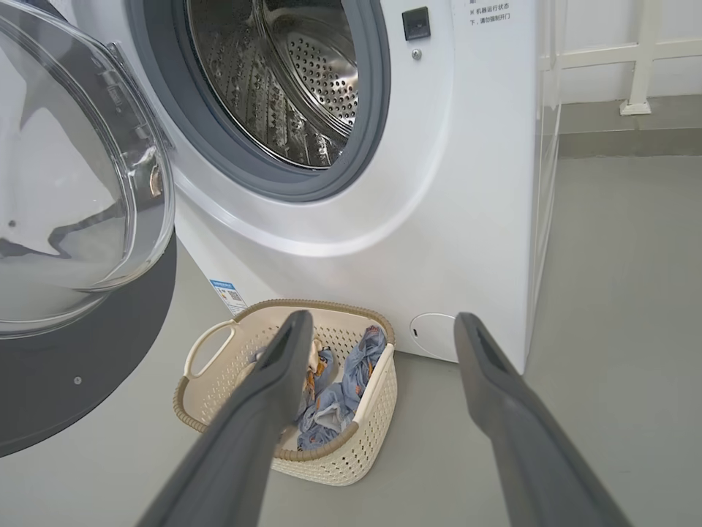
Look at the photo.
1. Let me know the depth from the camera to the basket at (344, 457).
approx. 38.9 cm
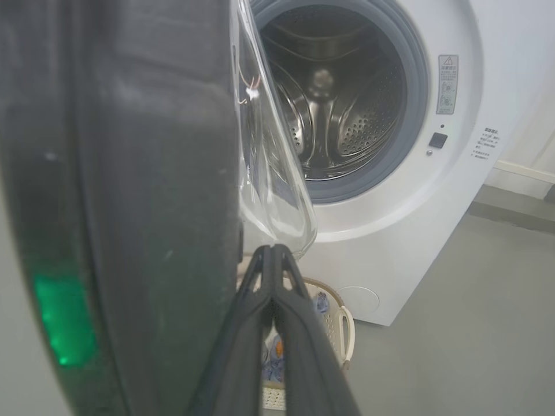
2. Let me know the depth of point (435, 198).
approx. 47.1 cm
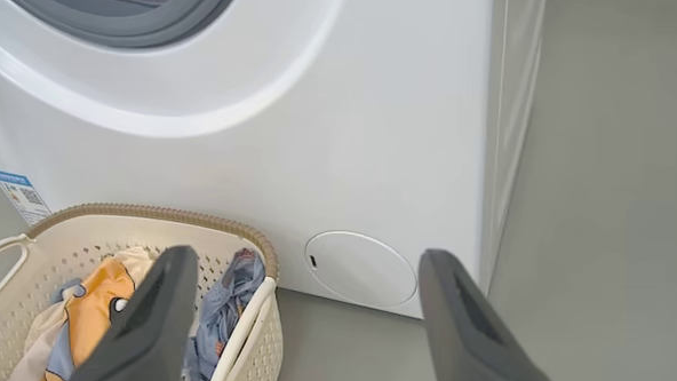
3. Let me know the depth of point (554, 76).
approx. 86.7 cm
